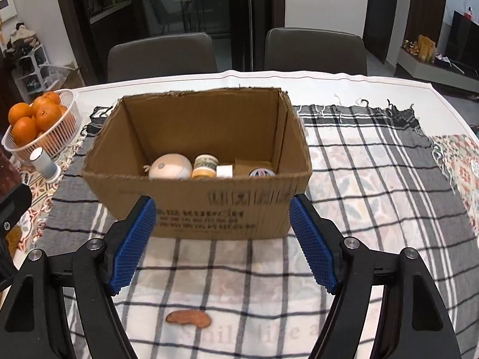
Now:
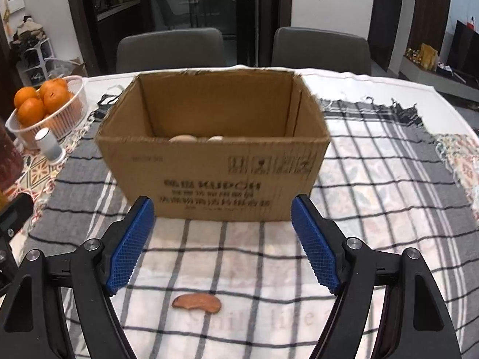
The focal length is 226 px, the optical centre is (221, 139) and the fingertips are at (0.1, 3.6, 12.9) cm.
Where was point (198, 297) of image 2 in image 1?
[190, 312]
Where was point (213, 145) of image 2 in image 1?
[193, 182]
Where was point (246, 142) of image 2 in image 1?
[224, 180]
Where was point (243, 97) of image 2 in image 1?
[229, 116]
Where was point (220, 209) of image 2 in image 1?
[207, 231]
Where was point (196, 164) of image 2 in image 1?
[178, 197]
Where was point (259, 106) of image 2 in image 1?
[246, 124]
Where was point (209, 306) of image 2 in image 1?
[200, 321]
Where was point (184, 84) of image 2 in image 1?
[169, 105]
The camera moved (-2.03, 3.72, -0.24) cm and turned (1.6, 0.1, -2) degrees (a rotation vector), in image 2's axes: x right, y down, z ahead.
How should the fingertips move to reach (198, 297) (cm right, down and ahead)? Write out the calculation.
In image 1: (190, 312)
Lens distortion: too large to triangulate
Depth ≈ 20.7 cm
Right of the camera ≈ -2.6 cm
Down from the camera ≈ 17.7 cm
From the fingertips = (right, down, depth) - fingertips = (-2.6, 17.7, 20.7) - (0.1, 3.6, 12.9) = (-2.7, 14.1, 7.8) cm
Between the fingers? no
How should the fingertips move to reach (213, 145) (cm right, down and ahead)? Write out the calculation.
In image 1: (193, 182)
Lens distortion: small
With the camera's turn undone = (193, 182) rotated by (-1.6, -0.1, 2) degrees = (191, 188)
Disparity in y = 188 - 145 = 43 px
Pixels from centre = 188 - 139 = 49 px
Depth = (focal length × move down - pixels from centre × move ahead) / disparity = (226 × 3.72 - 49 × (-0.24)) / 43 = (840.72 - (-11.76)) / 43 = 852.48 / 43 = 19.8 cm
Right of the camera = (x - centre x) × depth / focal length = (213 - 221) × 19.8 / 226 = -0.7 cm
Down from the camera = (y - centre y) × depth / focal length = (145 - 139) × 19.8 / 226 = 0.5 cm
From the fingertips = (right, down, depth) - fingertips = (-0.7, 0.5, 19.8) - (0.1, 3.6, 12.9) = (-0.8, -3.1, 6.9) cm
Between the fingers? no
